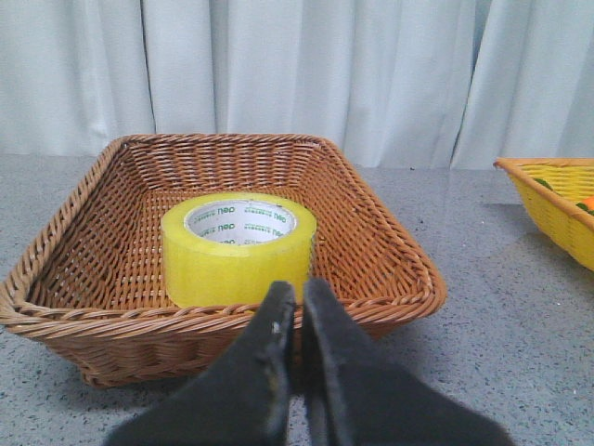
what is distance of the surface at (103, 355) to the camera
Measure in cm. Roughly is fine.
Answer:
Roughly 24 cm.
How far is the surface at (401, 159) from me, looking through this camera, in cm? Roughly is fine.
Answer:
Roughly 68 cm.
How much distance lies between the surface at (401, 159) and the surface at (325, 103), point to point, in cm? Roughly is fine.
Answer:
Roughly 14 cm.
How far is the surface at (325, 103) from where the picture was taken, in cm? Roughly is fine.
Answer:
Roughly 64 cm.
What distance is the surface at (217, 300) from the camera at, in cm? Roughly is fine.
Answer:
Roughly 30 cm.
Say the depth of the surface at (151, 346). Measure in cm. Roughly is fine.
Answer:
Roughly 24 cm.
At what distance from the camera does the surface at (218, 195) appear, in cm? Roughly is fine.
Answer:
Roughly 37 cm.
does the camera sit more than 10 cm from the surface at (263, 255)
Answer:
Yes.
